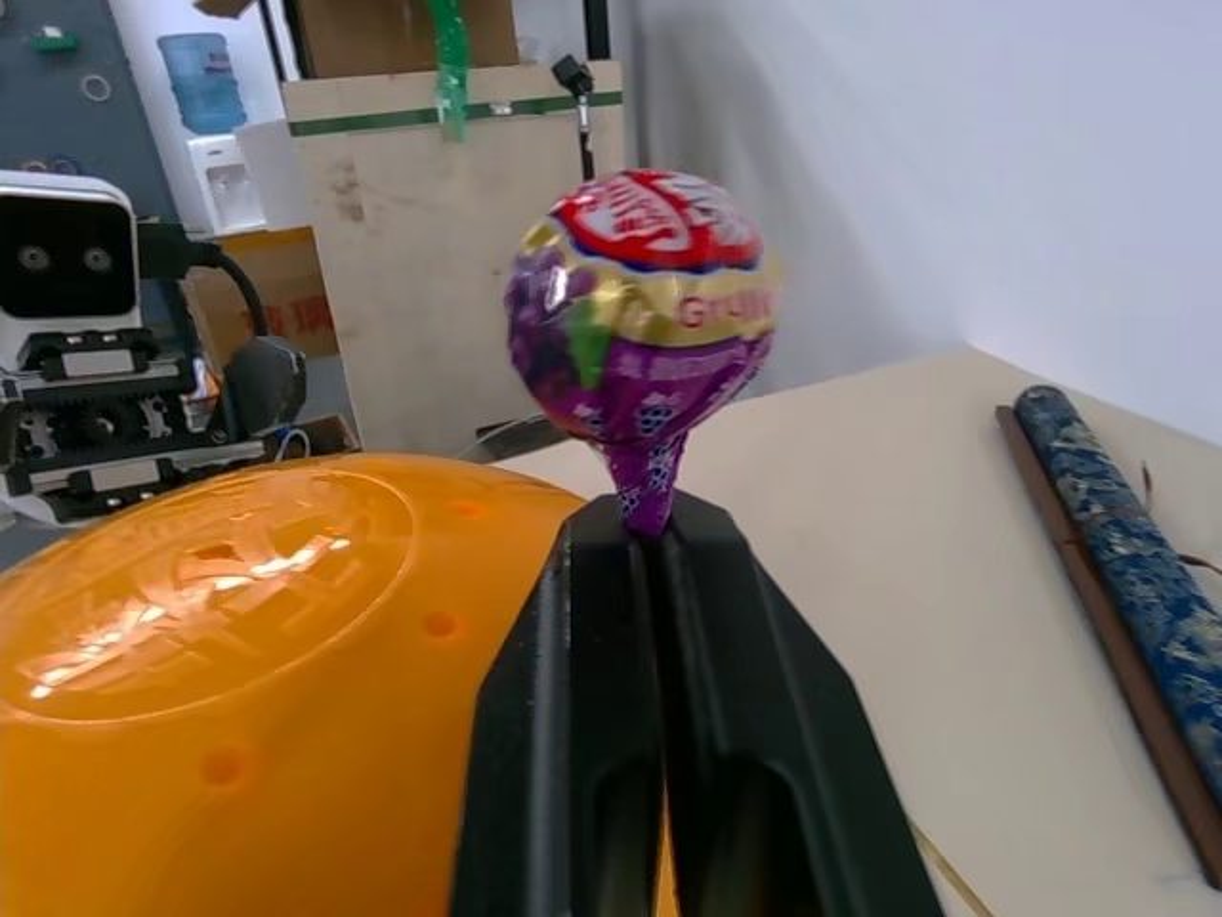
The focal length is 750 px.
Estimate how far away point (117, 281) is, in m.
0.241
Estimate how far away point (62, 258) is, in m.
0.232
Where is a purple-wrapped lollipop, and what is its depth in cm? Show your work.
Position in the image: (638, 314)
Edge pixels: (545, 413), (762, 251)
Span in the image = √((762 − 545)² + (413 − 251)²) = 271 px
Actual span ≈ 2.9 cm
Depth = focal length × actual span / span in the image = 750 × 2.9 / 271 = 8.0 cm
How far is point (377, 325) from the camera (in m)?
0.956
